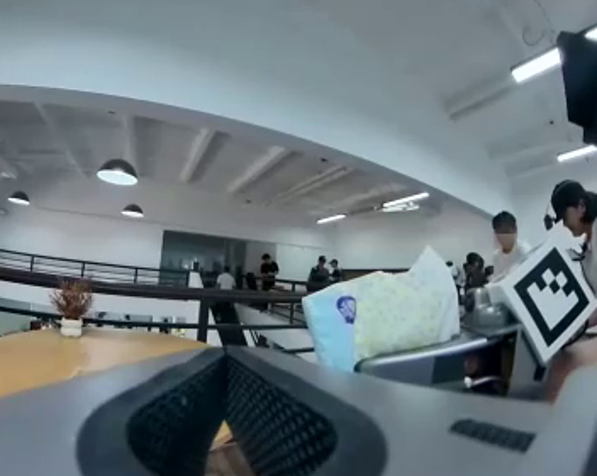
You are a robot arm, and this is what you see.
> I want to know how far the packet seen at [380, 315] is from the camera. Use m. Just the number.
0.17
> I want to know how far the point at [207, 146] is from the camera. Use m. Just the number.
4.28
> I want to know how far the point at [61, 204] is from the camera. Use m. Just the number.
3.75
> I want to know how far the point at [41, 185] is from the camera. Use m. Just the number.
3.47
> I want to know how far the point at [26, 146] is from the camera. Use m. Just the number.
2.77
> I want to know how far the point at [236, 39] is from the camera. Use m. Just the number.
1.51
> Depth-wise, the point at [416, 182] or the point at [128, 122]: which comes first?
point at [416, 182]
